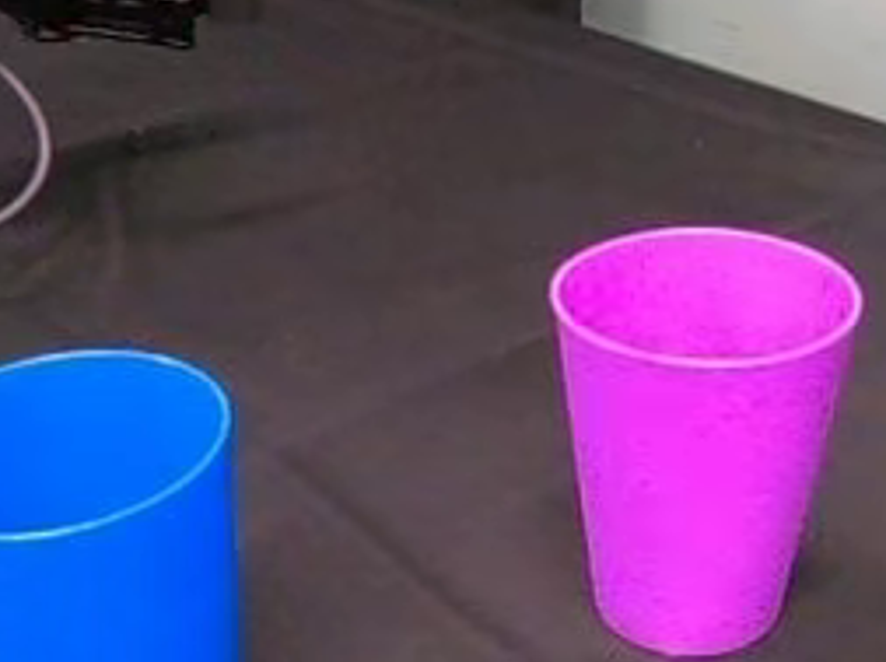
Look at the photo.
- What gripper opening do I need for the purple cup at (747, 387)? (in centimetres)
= 5.3
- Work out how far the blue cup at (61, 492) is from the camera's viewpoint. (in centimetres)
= 28.4
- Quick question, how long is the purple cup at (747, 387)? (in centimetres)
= 9.5
